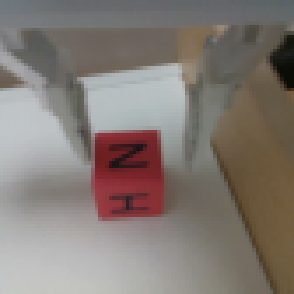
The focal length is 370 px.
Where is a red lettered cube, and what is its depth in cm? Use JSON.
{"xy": [131, 176], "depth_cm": 17.9}
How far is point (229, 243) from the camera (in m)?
0.197
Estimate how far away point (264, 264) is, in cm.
18.8
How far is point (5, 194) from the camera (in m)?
0.214
